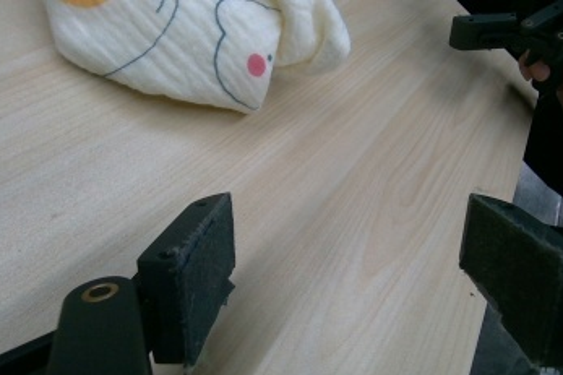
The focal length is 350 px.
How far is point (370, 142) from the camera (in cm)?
21.1
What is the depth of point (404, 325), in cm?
16.4
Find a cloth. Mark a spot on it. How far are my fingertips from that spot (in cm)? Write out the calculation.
Where the fingertips would meet: at (348, 218), depth: about 11.4 cm
Cloth: at (193, 44), depth: about 13.4 cm
Ahead = object depth - fingertip depth = 13.4 - 11.4 = 2.0 cm
Right of the fingertips: about -5.7 cm
Down from the fingertips: about -6.5 cm
Straight-line distance = sqrt(ahead^2 + right^2 + down^2) = sqrt(2.0^2 + (-5.7)^2 + (-6.5)^2) = 8.9 cm
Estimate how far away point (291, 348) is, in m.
0.133
